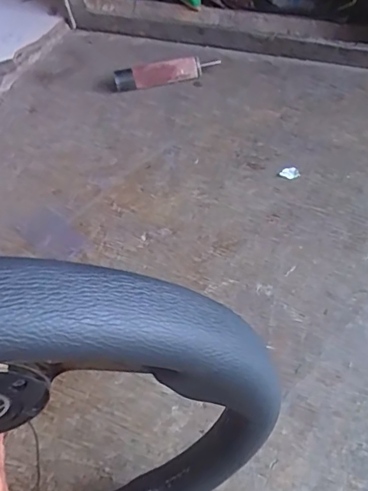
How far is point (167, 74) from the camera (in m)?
0.77
